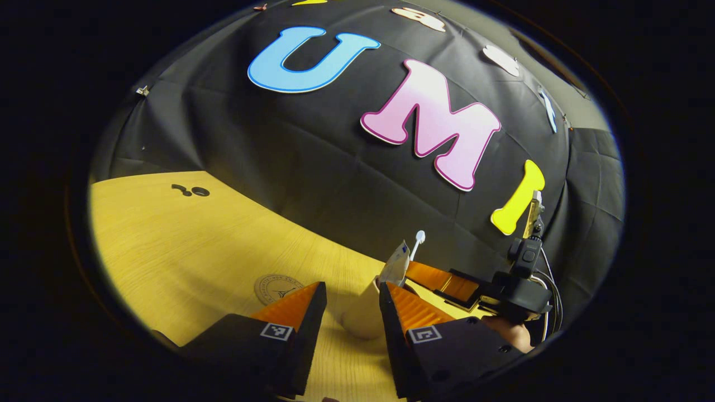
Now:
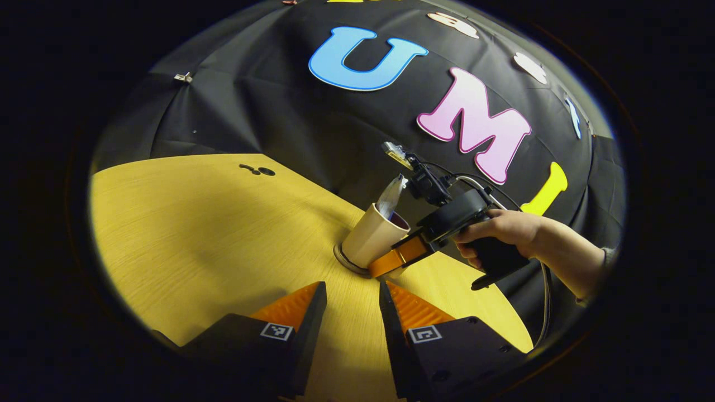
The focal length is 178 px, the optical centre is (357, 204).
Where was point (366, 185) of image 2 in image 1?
[310, 201]
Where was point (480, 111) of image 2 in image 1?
[439, 106]
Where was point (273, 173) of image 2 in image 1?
[208, 193]
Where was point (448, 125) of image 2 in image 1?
[399, 125]
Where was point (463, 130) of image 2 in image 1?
[419, 130]
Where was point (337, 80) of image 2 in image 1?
[273, 83]
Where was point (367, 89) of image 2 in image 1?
[303, 90]
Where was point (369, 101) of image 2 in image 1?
[306, 103]
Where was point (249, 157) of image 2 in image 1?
[184, 176]
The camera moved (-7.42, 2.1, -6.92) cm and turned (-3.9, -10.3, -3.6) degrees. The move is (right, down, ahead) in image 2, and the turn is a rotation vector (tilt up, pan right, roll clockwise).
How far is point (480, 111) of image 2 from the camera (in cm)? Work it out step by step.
Same point in image 1: (439, 106)
Lens distortion: too large to triangulate
Estimated depth ~ 36.5 cm
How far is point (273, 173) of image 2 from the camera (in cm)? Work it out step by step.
Same point in image 1: (208, 193)
Lens distortion: too large to triangulate
Estimated depth ~ 47.8 cm
